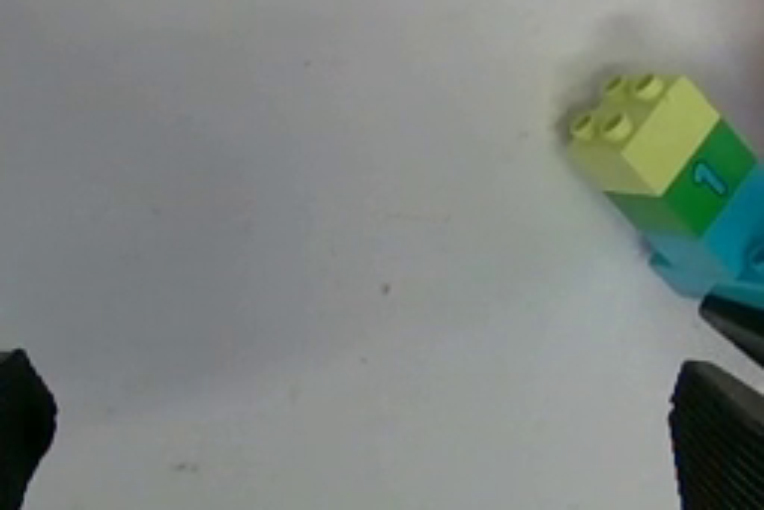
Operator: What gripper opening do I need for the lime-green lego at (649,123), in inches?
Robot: My estimate is 1.7 in.
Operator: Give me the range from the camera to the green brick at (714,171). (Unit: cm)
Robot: It's about 34.3 cm away.
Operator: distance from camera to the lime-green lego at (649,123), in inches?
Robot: The lime-green lego at (649,123) sits about 13.1 in away.
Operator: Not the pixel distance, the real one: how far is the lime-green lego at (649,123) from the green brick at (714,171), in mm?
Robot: Somewhere around 27 mm.
